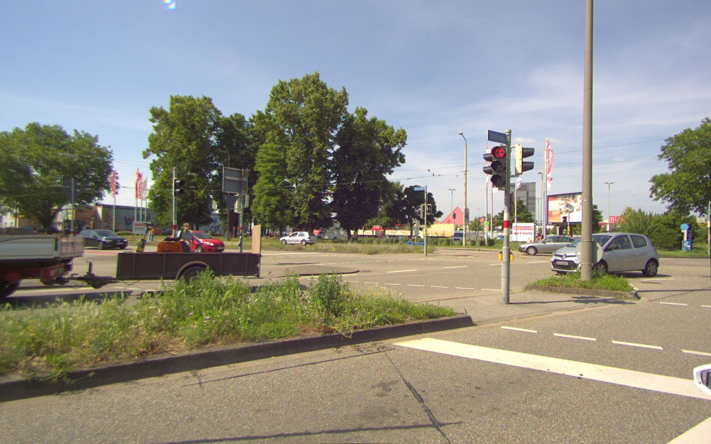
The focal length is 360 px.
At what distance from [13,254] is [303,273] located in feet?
25.9

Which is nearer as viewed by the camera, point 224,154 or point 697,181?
point 697,181

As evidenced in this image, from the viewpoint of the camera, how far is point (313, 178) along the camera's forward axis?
149 ft

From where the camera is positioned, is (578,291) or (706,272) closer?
(578,291)

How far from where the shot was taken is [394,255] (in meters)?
20.9

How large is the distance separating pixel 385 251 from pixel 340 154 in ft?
94.4

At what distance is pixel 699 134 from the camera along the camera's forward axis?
1378 inches

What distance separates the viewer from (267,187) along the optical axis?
163ft

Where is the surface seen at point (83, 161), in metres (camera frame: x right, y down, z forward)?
(-53.63, -11.81, 71.21)

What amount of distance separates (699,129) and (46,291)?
49512 millimetres

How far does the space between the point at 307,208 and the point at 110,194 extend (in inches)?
1698

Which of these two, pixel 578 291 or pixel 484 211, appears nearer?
pixel 578 291

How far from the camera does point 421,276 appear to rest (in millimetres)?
11959

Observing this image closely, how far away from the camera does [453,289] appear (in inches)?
353

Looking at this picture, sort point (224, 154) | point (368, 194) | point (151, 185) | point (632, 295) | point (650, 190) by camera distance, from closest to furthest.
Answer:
point (632, 295) < point (650, 190) < point (368, 194) < point (224, 154) < point (151, 185)

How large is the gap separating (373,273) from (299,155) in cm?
3541

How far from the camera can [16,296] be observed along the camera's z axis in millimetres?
6862

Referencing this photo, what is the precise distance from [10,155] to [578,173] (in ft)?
287

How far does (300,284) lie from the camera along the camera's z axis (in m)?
9.90

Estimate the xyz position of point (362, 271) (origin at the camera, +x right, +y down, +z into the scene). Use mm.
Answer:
(156, 1663, 13600)

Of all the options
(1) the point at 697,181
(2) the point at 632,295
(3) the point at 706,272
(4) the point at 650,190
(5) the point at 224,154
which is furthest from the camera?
(5) the point at 224,154

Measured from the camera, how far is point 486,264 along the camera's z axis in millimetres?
15711

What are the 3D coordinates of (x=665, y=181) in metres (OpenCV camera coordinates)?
(31.17, -4.25, 36.95)
